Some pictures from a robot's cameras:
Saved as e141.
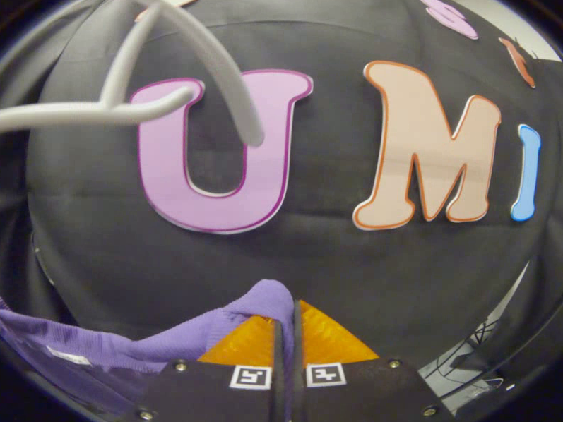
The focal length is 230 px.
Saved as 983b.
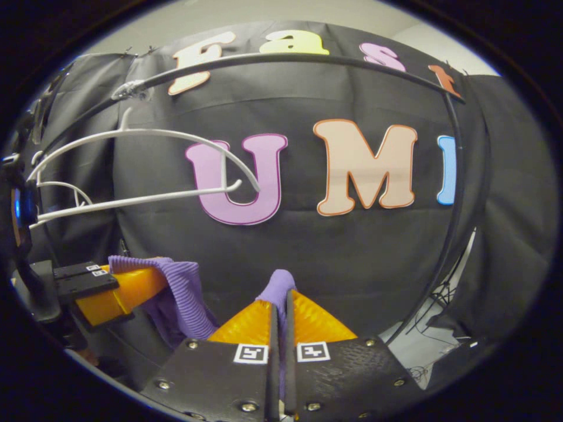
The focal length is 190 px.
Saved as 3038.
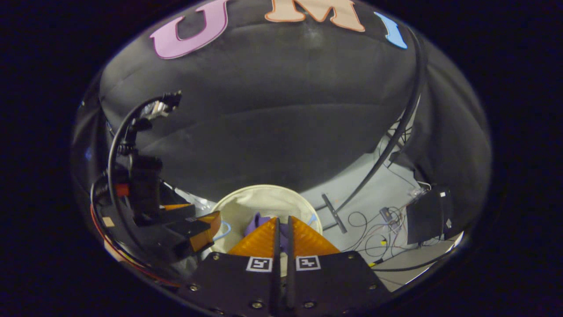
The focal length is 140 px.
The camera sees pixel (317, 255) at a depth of 3.0 inches.
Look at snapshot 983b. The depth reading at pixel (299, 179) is 20.1 inches.
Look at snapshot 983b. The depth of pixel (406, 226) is 21.1 inches.
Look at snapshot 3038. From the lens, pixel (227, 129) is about 17.6 inches away.
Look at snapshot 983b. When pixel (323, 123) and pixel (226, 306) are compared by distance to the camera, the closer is pixel (323, 123).
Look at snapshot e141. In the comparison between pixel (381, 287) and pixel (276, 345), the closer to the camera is pixel (276, 345).
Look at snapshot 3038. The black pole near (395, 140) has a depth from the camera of 8.9 inches.
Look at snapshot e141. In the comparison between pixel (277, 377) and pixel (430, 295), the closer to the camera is pixel (277, 377).
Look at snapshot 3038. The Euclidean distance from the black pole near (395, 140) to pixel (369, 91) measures 12.6 inches.
